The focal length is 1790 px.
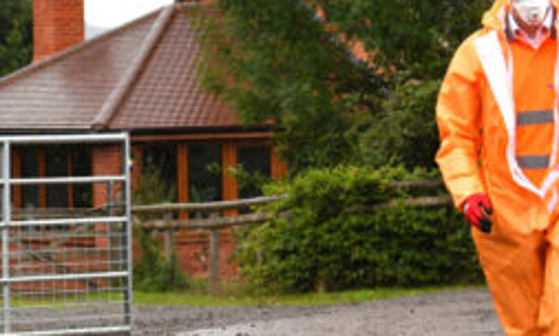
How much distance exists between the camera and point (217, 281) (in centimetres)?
2498

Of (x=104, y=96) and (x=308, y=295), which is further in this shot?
(x=104, y=96)

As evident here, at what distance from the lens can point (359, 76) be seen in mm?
27785

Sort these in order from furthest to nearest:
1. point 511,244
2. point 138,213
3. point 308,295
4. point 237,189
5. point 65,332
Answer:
1. point 237,189
2. point 138,213
3. point 308,295
4. point 65,332
5. point 511,244

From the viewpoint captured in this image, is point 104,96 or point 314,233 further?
point 104,96

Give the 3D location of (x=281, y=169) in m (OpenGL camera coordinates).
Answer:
(0.04, -0.02, -34.60)

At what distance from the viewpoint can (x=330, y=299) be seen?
797 inches

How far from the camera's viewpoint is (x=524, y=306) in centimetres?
729

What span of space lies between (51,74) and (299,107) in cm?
1329

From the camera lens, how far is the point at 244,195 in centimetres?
3516

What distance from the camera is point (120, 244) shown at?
13535 millimetres

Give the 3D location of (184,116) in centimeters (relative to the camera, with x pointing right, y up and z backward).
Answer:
(-183, 101, -3482)

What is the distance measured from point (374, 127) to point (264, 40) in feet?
14.4

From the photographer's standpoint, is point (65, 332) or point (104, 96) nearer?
point (65, 332)

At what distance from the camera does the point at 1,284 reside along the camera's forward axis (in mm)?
12765

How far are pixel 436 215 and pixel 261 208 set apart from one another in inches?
102

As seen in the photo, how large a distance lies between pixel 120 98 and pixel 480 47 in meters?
28.5

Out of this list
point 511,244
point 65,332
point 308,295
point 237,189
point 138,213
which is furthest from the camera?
point 237,189

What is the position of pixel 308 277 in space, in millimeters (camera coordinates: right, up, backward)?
(349, -1327, -21709)

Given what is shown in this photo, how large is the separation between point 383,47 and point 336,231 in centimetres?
487

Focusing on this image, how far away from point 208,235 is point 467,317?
11443 millimetres

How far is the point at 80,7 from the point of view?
43.9 meters

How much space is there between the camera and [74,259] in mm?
13444
